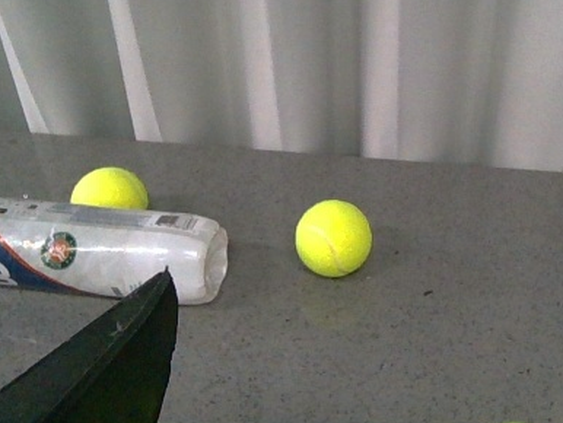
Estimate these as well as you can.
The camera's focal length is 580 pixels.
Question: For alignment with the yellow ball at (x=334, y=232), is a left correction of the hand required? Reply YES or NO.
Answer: YES

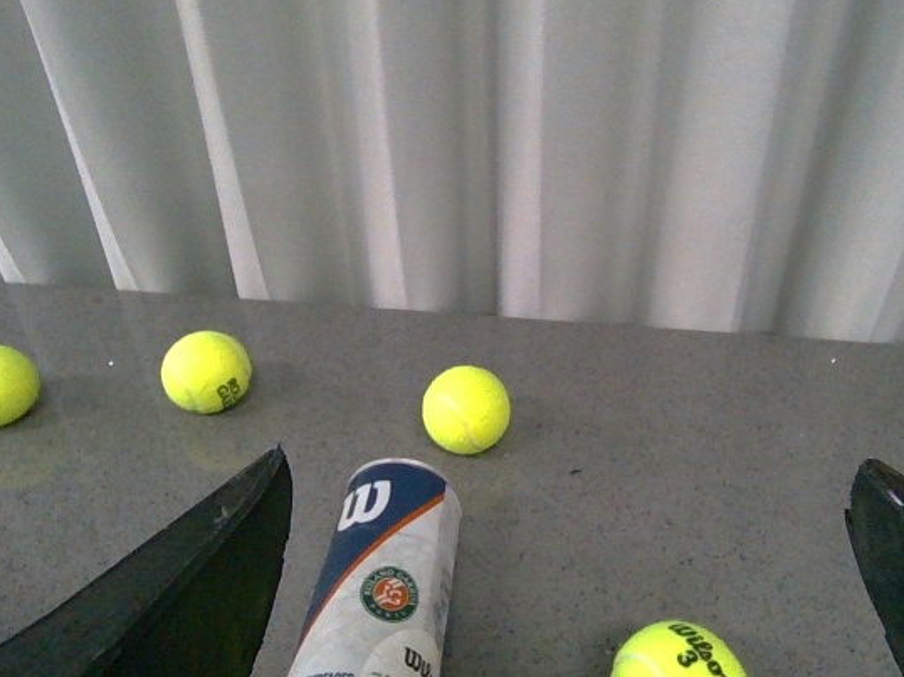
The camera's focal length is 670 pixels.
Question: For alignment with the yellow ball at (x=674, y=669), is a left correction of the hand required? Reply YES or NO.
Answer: NO

